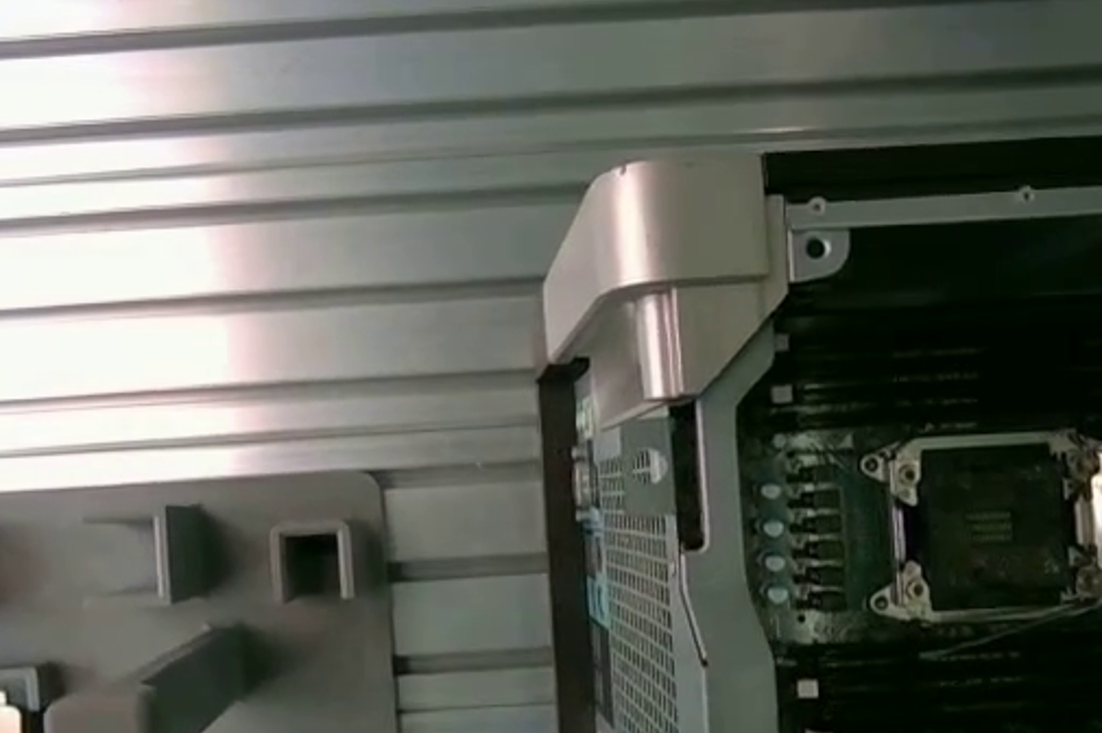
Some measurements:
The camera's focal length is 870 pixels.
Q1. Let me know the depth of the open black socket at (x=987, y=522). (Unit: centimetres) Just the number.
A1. 34.7

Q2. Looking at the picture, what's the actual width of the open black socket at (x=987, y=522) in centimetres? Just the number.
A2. 6.6

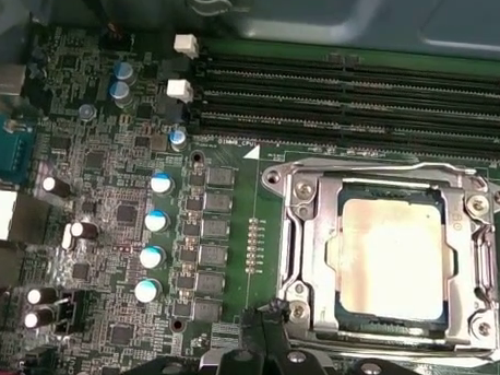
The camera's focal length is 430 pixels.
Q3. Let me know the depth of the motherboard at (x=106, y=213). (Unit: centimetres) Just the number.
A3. 17.8

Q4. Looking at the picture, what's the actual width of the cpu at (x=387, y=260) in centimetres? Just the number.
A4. 4.5

